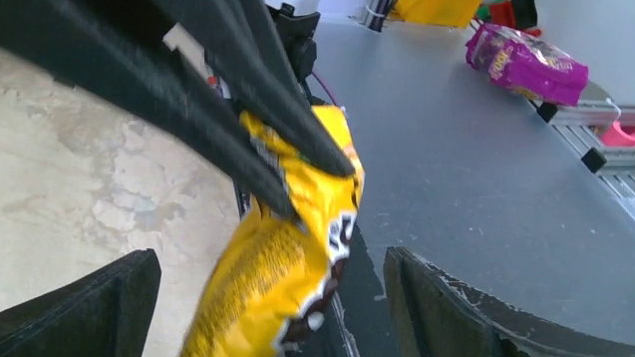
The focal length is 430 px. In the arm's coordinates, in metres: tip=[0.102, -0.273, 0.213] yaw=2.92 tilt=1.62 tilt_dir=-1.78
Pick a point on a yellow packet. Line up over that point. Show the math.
Yellow packet: at (271, 284)
Spot straight below the gripper: (272, 259)
Error right in the image ≈ -0.004 m
Error up in the image ≈ -0.024 m
Image right, in the arm's axes = (cos(yaw), sin(yaw)) = (cos(2.92), sin(2.92)) = (-0.976, 0.220)
Image up, in the arm's axes = (-sin(yaw), cos(yaw)) = (-0.220, -0.976)
Move = error right · image right + error up · image up = -0.004 · (-0.976, 0.220) + (-0.024) · (-0.220, -0.976) = (0.009, 0.023) m
Goal = tip + move = (0.102, -0.273) + (0.009, 0.023) = (0.111, -0.250) m
Length of the move = √(0.009² + 0.023²) = 0.025 m
Already lined up (within 0.02 m)? 0.025 ≥ 0.02, so no
